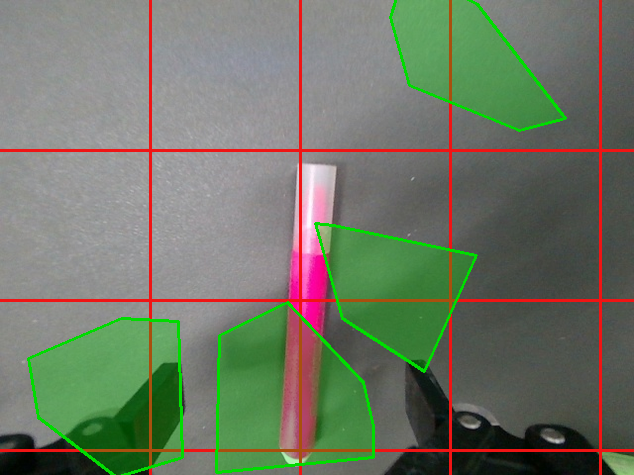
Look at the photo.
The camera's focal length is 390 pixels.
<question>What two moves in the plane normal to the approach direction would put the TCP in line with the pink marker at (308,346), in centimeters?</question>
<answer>right 1 cm, up 2 cm</answer>
